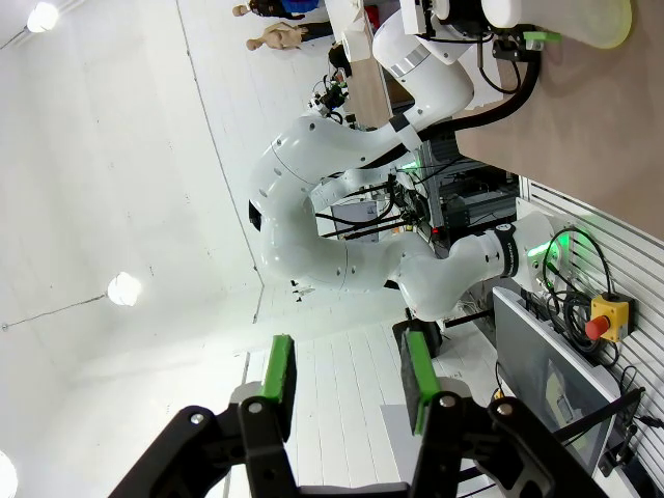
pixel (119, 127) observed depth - 173.7 in.
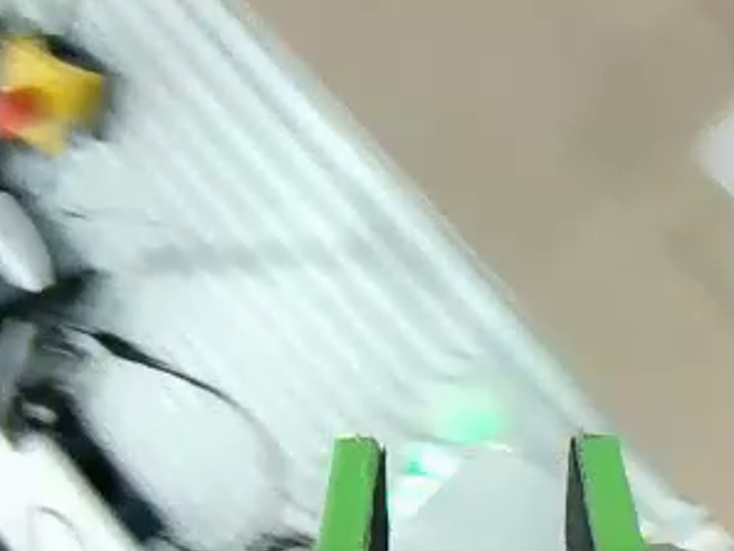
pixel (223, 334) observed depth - 29.5 in.
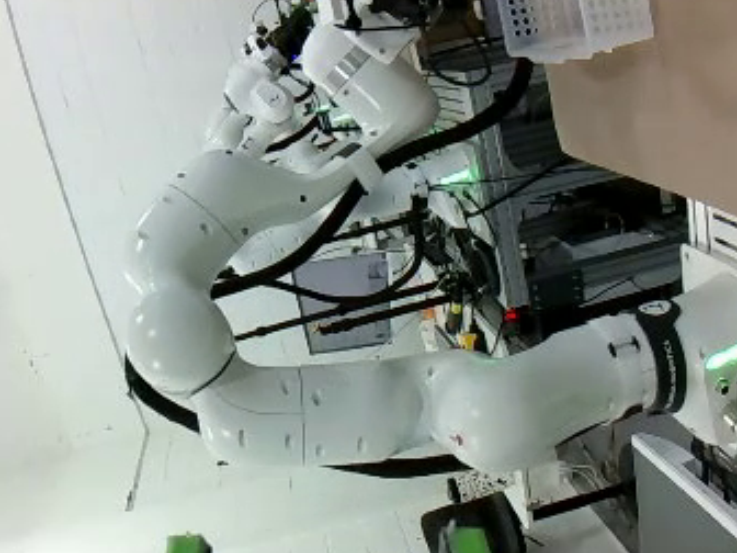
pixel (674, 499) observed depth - 39.7 in.
